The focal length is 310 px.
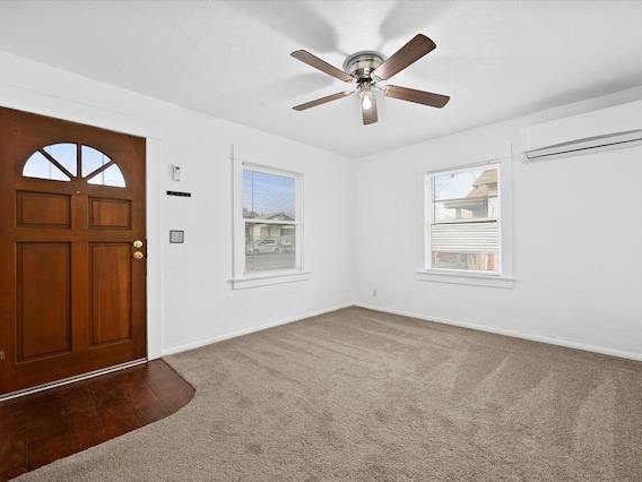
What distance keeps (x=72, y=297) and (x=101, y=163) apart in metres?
1.18

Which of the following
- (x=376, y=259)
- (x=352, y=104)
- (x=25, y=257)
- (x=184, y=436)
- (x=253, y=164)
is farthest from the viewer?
(x=376, y=259)

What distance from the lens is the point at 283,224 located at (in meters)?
4.36

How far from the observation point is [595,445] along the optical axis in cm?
166

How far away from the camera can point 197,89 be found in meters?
2.92

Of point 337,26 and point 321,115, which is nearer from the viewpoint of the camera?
point 337,26

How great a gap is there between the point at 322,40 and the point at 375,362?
271 centimetres

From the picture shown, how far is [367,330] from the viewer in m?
3.85

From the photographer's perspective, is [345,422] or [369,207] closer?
[345,422]

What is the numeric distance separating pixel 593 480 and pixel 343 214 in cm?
413

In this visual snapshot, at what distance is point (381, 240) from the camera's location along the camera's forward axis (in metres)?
4.91

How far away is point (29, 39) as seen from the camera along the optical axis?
2220 millimetres

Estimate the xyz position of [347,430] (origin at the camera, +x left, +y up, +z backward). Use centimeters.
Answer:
(-17, -116, -187)

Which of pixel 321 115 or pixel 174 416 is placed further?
pixel 321 115

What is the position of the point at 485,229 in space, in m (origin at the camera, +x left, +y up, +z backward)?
(-2.10, 0.15, -3.82)

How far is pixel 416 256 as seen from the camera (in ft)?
14.6

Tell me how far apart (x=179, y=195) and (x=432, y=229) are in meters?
3.29

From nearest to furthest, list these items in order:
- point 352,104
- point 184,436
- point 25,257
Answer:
1. point 184,436
2. point 25,257
3. point 352,104

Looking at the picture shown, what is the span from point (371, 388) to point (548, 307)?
234cm

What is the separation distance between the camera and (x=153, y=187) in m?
3.08

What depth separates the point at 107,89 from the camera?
112 inches

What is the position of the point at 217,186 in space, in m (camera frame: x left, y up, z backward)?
(1.18, 0.63, -3.58)

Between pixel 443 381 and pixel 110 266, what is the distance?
10.1 ft
